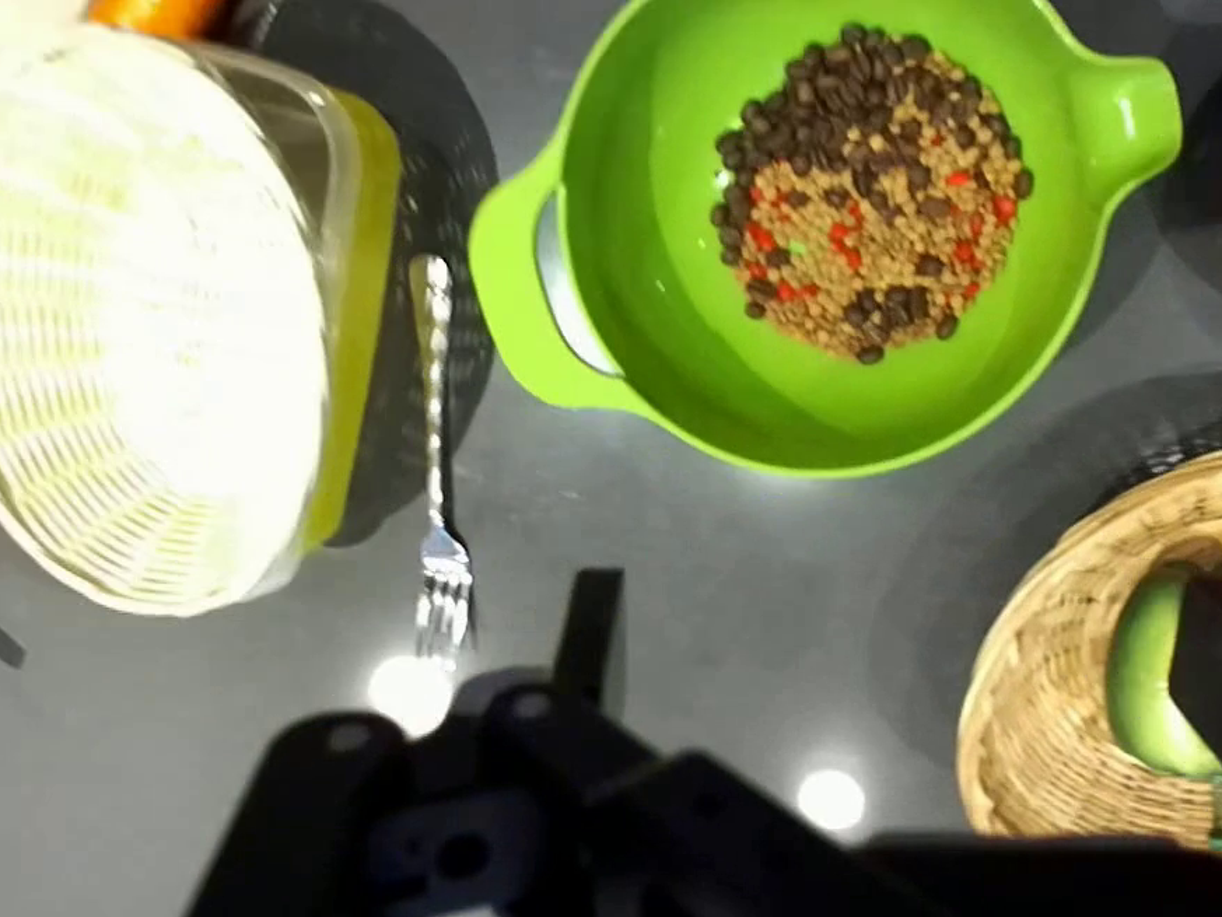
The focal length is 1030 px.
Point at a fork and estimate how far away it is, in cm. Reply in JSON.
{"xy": [444, 604], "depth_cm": 51.7}
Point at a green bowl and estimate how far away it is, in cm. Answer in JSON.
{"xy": [792, 410], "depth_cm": 42.0}
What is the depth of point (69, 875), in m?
0.648
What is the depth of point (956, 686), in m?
0.483
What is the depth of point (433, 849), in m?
0.110
